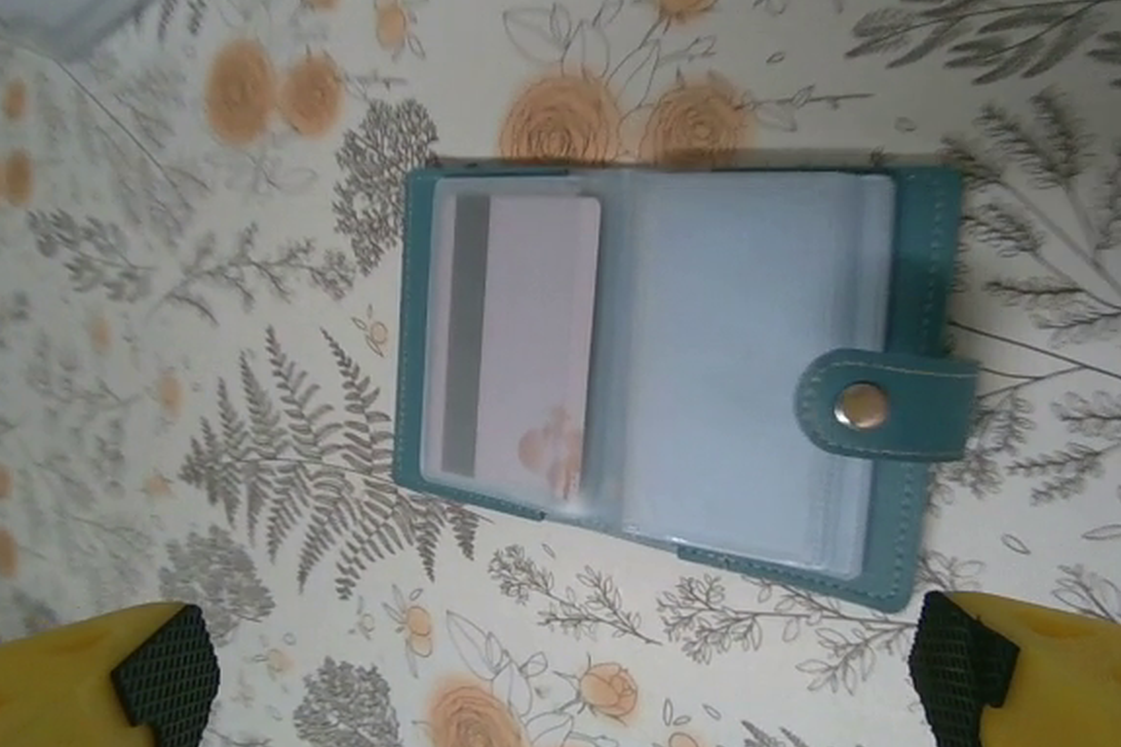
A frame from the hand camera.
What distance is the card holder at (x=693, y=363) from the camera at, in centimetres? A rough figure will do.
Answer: 19
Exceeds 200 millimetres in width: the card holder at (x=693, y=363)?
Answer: no
